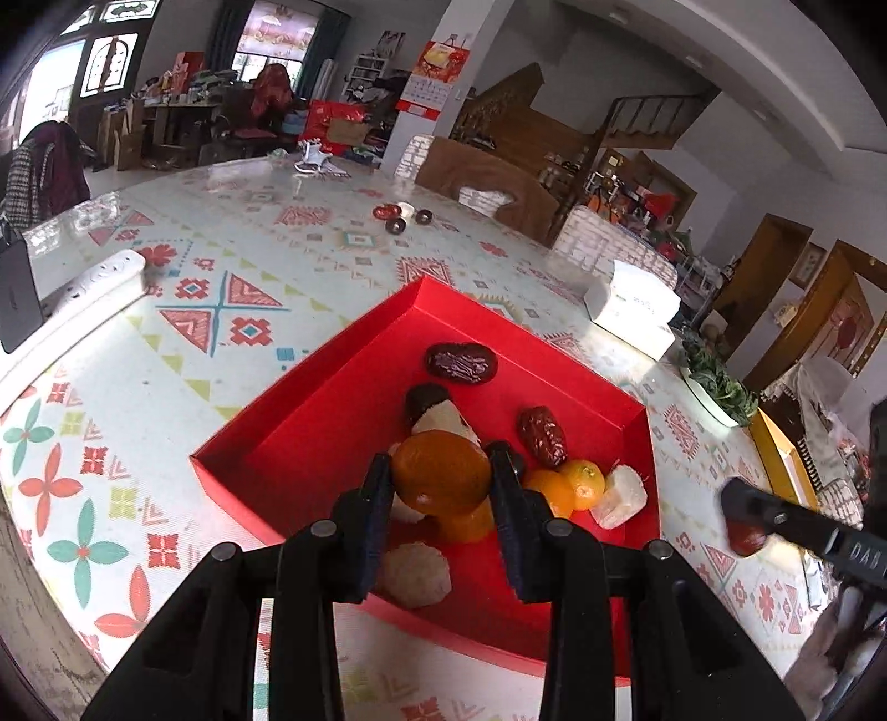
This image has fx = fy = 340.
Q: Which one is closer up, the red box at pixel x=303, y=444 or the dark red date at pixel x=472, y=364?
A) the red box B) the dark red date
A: A
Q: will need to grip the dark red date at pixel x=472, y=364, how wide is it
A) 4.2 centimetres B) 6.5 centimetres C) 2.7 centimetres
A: C
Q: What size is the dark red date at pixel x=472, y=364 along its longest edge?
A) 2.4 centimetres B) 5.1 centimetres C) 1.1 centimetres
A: B
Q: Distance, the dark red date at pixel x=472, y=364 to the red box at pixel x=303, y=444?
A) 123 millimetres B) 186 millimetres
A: A
